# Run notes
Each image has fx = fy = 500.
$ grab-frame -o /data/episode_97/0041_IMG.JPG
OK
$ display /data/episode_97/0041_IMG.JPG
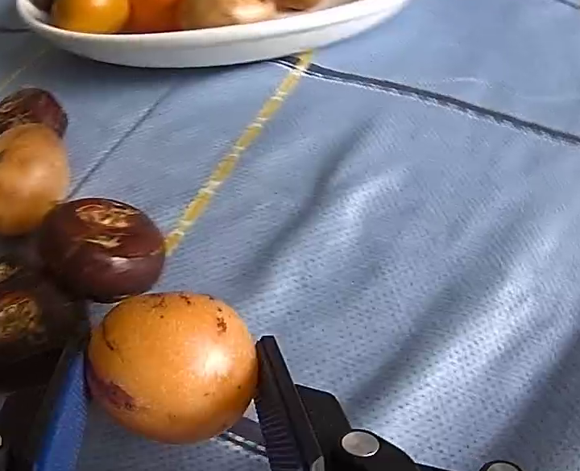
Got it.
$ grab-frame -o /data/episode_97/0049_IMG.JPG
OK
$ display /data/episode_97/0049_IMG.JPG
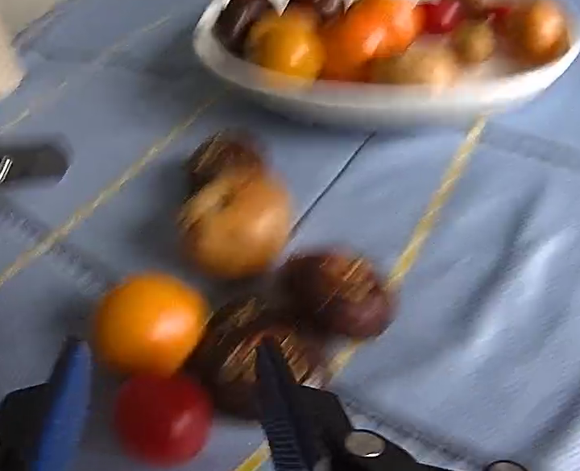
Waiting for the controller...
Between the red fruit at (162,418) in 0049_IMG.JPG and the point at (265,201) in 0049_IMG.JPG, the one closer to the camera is the red fruit at (162,418) in 0049_IMG.JPG.
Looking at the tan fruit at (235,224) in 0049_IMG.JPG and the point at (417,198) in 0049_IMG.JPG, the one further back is the point at (417,198) in 0049_IMG.JPG.
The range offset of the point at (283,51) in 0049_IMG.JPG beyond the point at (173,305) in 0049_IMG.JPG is 80 mm.
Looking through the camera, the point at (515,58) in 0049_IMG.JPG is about 274 mm away.
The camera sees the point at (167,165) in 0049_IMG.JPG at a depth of 264 mm.
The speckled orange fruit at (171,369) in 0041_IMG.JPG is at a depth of 99 mm.
